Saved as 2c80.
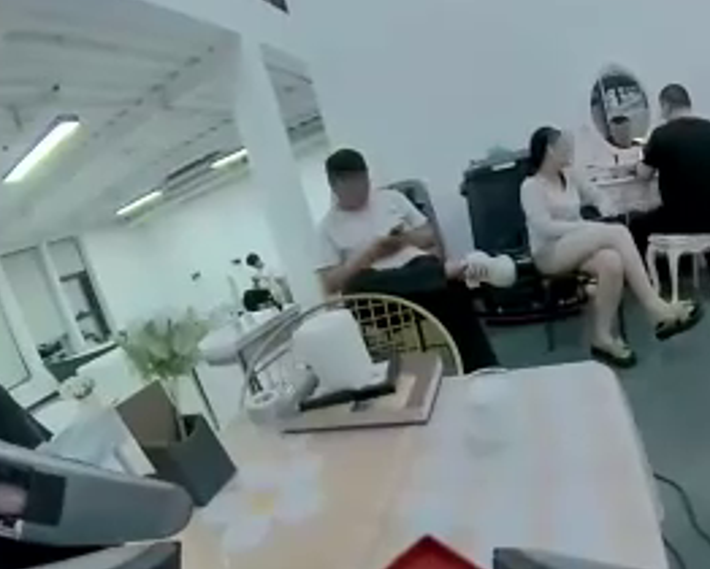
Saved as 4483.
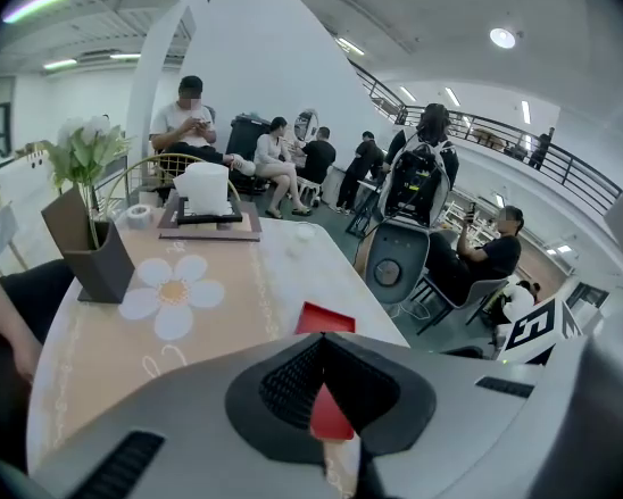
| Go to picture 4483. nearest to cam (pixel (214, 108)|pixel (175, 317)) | pixel (175, 317) |
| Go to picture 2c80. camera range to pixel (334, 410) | 0.56 m |
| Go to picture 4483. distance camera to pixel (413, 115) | 3.61 m |
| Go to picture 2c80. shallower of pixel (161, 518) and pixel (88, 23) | pixel (161, 518) |
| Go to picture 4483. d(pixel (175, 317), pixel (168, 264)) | 0.12 m |
